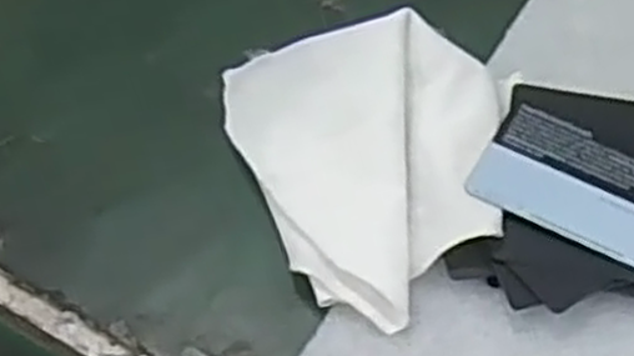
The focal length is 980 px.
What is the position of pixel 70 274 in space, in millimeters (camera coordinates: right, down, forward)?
(-85, 34, 353)

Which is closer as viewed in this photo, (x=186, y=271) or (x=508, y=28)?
(x=186, y=271)

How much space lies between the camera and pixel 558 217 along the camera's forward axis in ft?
1.11

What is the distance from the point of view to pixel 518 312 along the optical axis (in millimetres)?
329

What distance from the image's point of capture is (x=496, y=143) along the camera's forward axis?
1.179 ft

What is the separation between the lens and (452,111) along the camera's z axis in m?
0.37

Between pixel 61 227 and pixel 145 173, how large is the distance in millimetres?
36

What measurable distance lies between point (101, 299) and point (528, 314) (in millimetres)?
147

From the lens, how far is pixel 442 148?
14.14 inches

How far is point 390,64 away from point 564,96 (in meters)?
0.07

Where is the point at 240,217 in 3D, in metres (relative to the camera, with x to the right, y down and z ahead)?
(-0.027, 0.015, 0.360)

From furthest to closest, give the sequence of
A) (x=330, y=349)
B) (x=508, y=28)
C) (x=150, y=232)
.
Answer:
(x=508, y=28), (x=150, y=232), (x=330, y=349)

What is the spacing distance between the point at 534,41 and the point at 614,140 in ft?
0.21

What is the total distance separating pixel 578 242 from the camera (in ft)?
1.10

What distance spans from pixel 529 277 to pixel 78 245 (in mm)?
159

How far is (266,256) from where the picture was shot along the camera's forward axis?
0.35 m

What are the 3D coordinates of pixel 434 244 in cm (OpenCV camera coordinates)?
(4.1, 2.3, 33.8)

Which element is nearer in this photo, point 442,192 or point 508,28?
point 442,192

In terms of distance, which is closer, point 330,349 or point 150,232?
point 330,349

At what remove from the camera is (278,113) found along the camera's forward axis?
374 mm

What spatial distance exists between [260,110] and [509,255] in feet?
0.36

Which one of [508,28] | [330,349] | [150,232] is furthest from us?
[508,28]

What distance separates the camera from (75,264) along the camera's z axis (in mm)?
355
